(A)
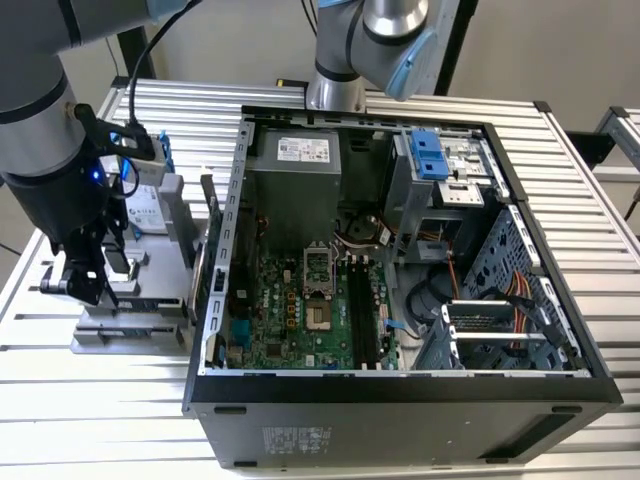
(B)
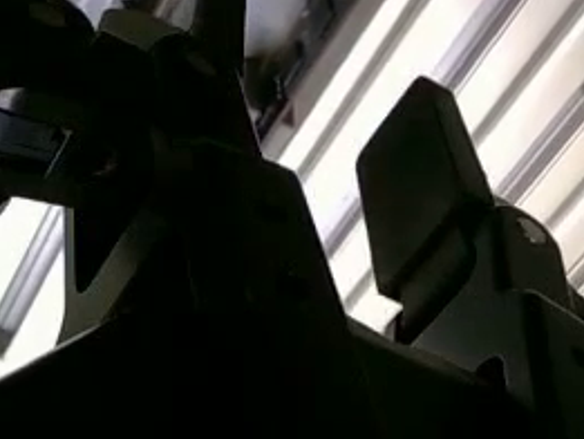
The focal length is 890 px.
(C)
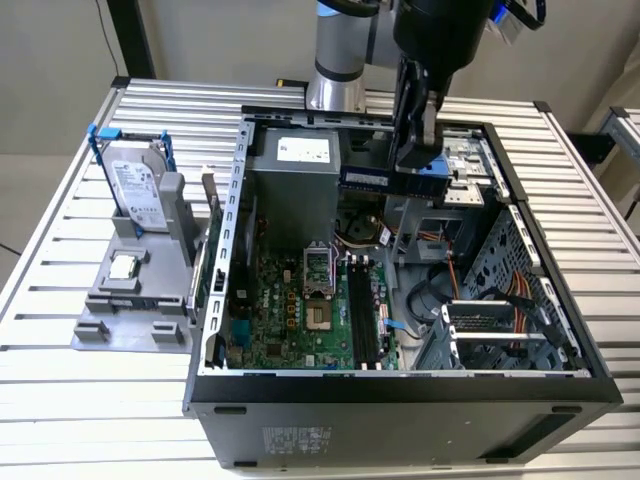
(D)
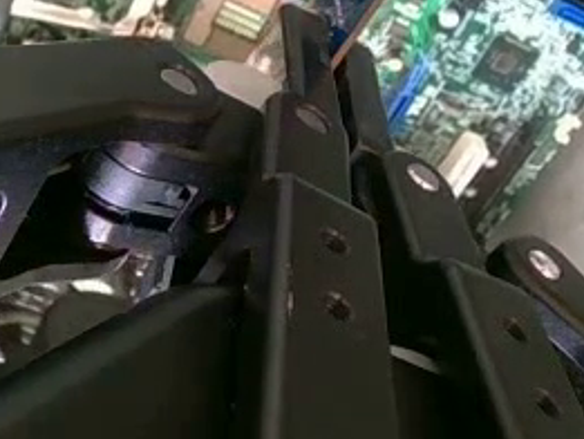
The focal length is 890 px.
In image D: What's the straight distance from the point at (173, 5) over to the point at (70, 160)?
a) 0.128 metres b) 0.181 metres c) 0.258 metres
c
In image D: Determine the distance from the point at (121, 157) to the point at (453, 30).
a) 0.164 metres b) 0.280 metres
b
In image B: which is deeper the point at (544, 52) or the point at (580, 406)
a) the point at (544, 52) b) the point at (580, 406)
a
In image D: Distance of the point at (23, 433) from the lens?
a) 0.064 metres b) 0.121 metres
a
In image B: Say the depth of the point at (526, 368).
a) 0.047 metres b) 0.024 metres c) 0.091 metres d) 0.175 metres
c
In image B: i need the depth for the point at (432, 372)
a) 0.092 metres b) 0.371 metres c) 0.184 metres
a
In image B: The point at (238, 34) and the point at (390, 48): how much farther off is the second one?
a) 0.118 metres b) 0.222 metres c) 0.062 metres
a
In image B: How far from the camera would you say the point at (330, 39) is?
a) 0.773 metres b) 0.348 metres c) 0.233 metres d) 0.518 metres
c
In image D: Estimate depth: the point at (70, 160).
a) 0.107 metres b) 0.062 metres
a
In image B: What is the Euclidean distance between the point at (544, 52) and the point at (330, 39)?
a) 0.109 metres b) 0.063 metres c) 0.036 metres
b
